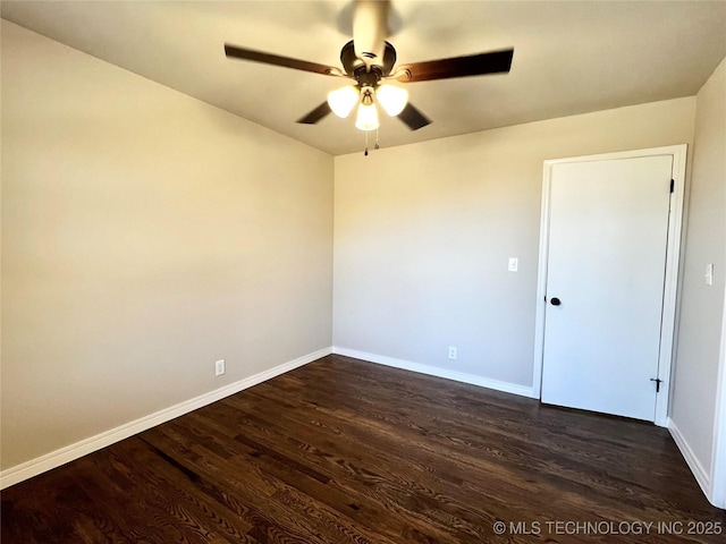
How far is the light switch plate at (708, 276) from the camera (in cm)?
189.1
